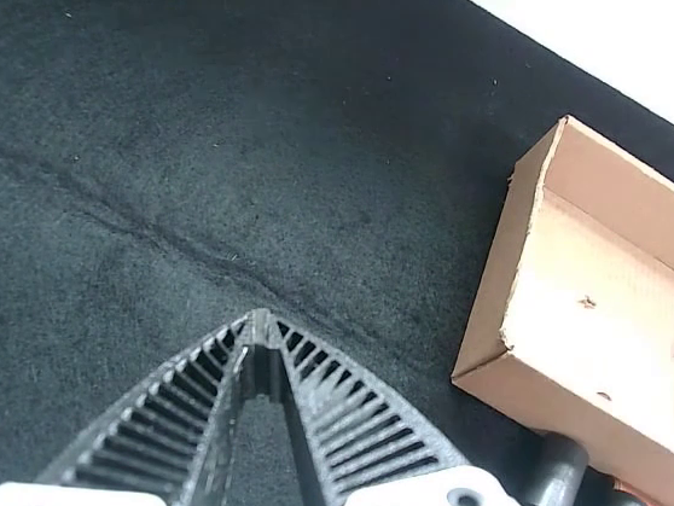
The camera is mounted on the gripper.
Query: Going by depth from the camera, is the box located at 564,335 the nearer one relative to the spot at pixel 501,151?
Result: yes
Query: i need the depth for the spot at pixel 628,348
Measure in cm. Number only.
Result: 27
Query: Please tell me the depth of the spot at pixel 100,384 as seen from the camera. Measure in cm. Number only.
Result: 17
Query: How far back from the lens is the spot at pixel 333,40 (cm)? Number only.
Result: 31
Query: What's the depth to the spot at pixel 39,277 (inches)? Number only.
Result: 7
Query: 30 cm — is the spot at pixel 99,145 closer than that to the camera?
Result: yes
